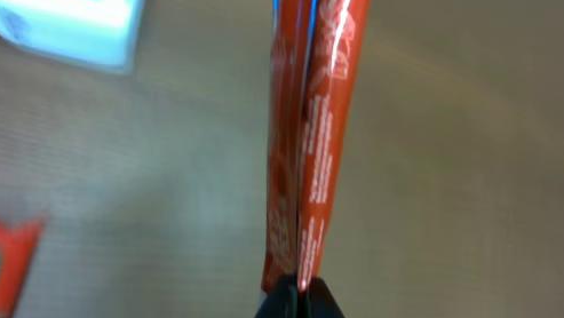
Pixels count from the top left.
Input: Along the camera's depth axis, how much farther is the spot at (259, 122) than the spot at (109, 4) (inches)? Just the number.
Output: 3.6
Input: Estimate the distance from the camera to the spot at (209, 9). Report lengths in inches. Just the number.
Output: 13.7
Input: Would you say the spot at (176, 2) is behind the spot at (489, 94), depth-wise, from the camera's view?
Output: Nope
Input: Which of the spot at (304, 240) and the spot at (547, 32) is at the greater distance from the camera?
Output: spot at (547, 32)
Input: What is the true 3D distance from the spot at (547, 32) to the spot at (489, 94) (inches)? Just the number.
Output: 7.1
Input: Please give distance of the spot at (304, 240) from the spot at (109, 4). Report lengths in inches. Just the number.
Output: 9.5
